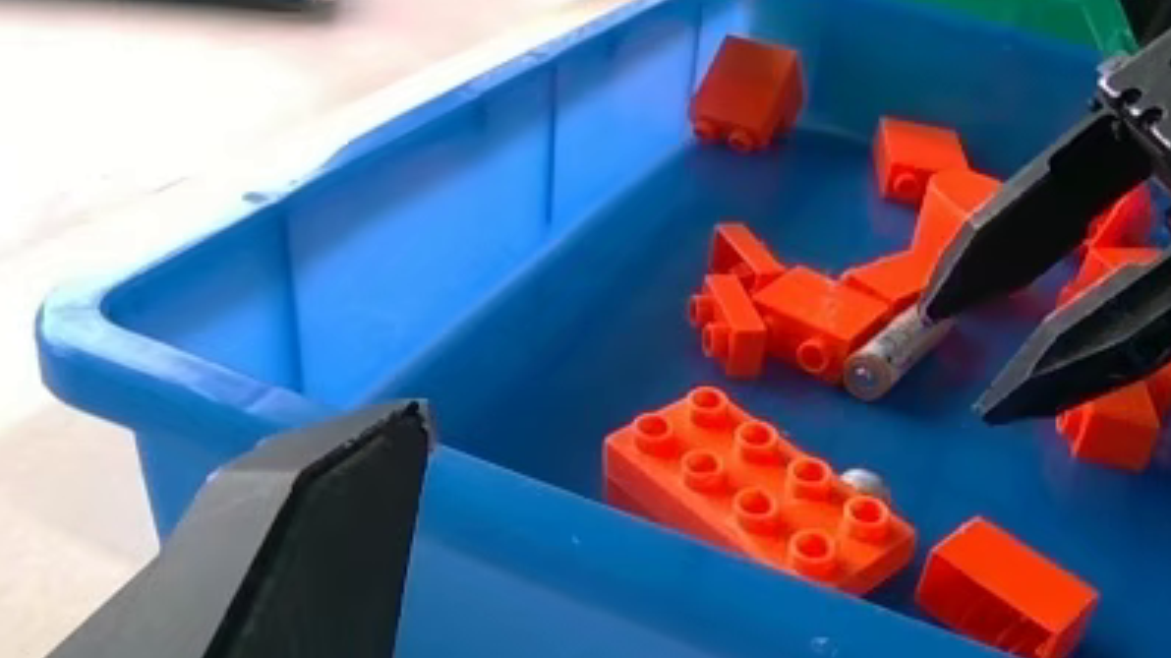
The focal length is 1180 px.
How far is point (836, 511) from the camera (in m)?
0.233
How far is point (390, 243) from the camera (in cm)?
25.7
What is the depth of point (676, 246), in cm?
36.3
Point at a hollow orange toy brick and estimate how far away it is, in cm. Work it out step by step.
Location: (697, 467)
Edges: (619, 430), (911, 542)
Apparent size = √((911 − 619)² + (542 − 430)²) = 313 px
Actual size ≈ 6.6 cm
Distance = focal length × actual size / apparent size = 1180 × 6.6 / 313 = 24.9 cm
